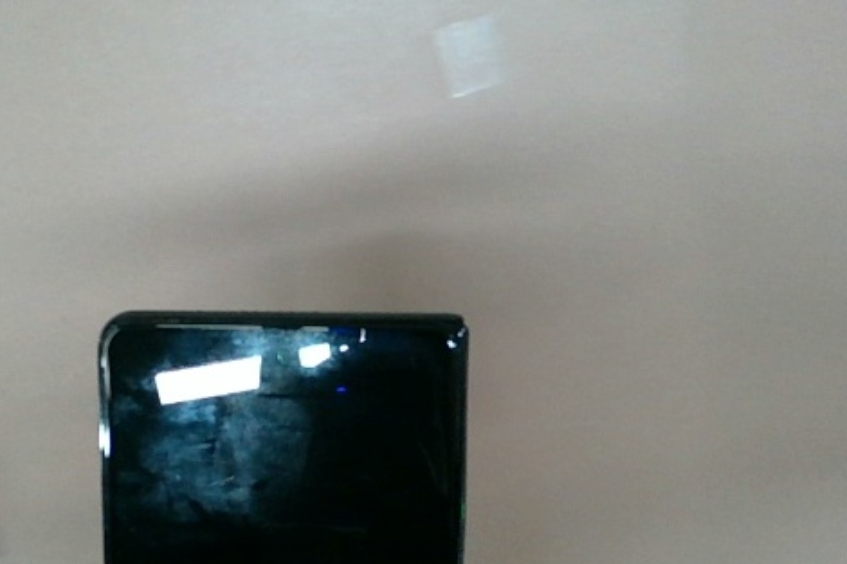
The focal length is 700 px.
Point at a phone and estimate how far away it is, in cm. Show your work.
Pixel: (282, 449)
Endpoints: (105, 537), (462, 537)
Span in the image = 462 − 105 = 357 px
Real span ≈ 7.2 cm
Depth = focal length × real span ÷ span in the image = 700 × 7.2 ÷ 357 = 14.1 cm
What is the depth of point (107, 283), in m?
0.352
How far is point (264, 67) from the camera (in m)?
0.314
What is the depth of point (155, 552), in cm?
14.0
